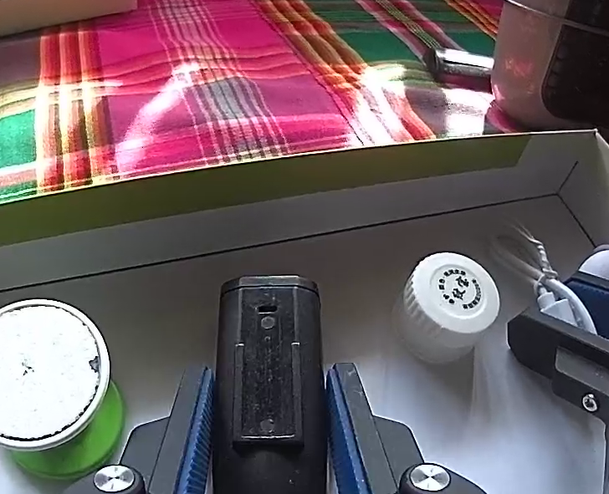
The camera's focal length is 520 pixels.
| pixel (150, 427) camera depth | 9.5 cm |
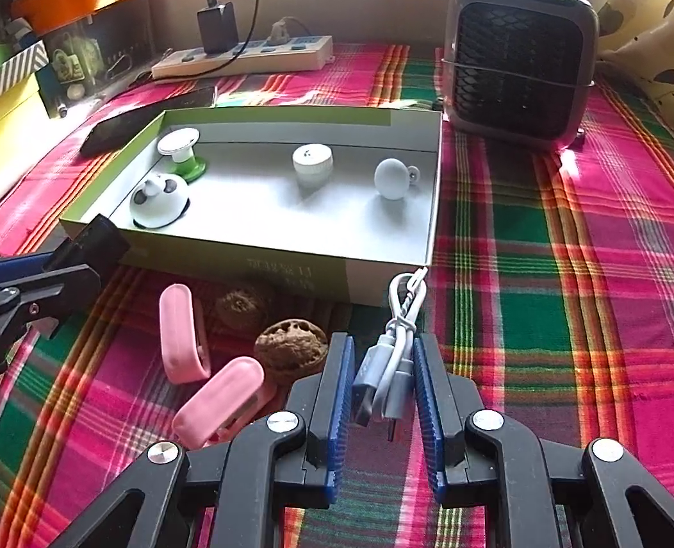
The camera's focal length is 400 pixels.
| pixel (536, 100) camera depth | 24.3 cm |
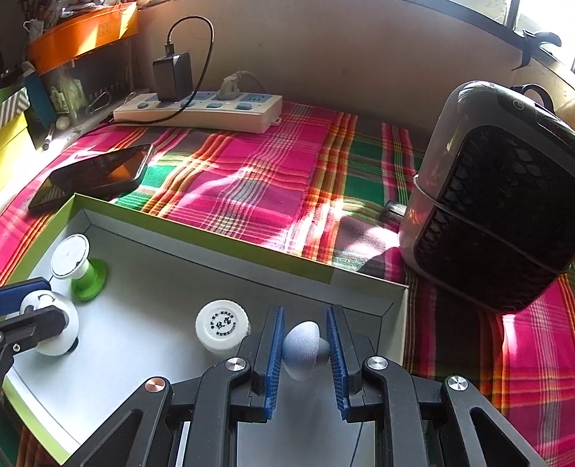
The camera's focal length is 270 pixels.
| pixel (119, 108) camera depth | 31.6 cm |
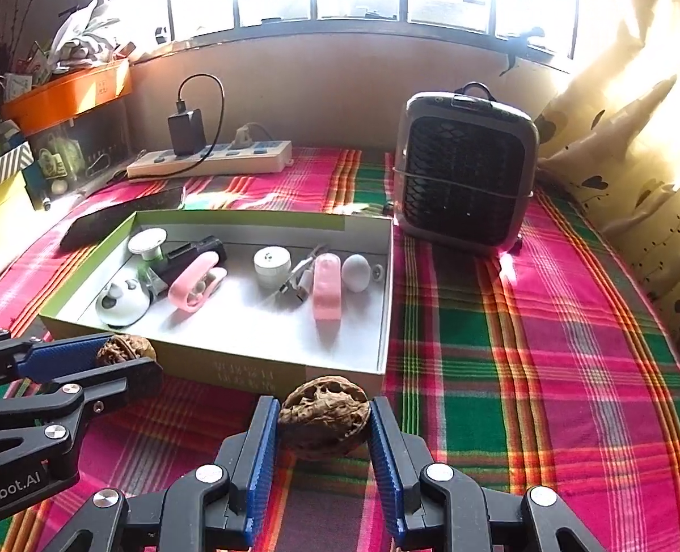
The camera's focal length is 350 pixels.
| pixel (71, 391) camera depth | 9.0 cm |
